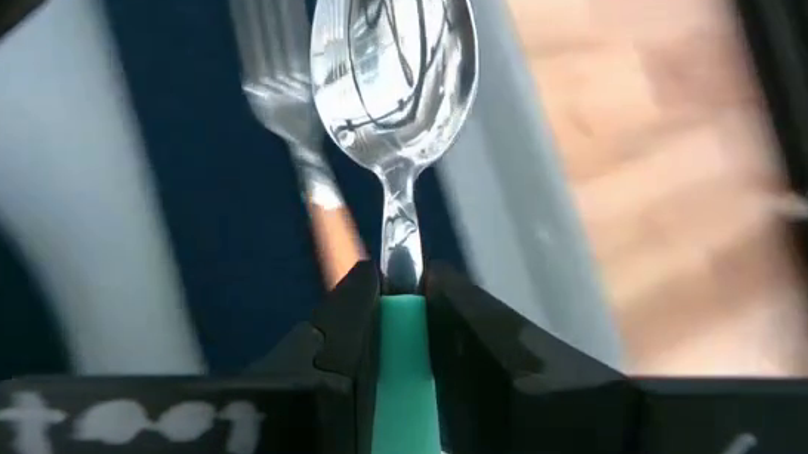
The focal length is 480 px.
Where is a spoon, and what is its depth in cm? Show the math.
Position in the image: (394, 39)
Edge pixels: (318, 111), (468, 111)
Size in the image = 468 - 318 = 150 px
True size ≈ 3.5 cm
Depth = focal length * true size / size in the image = 480 * 3.5 / 150 = 11.2 cm
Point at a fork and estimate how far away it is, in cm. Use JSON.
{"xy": [277, 45], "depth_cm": 19.8}
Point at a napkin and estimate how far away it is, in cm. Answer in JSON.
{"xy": [206, 212], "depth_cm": 17.8}
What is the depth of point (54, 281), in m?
0.161
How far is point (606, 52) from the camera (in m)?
0.287
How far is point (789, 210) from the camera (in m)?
0.326
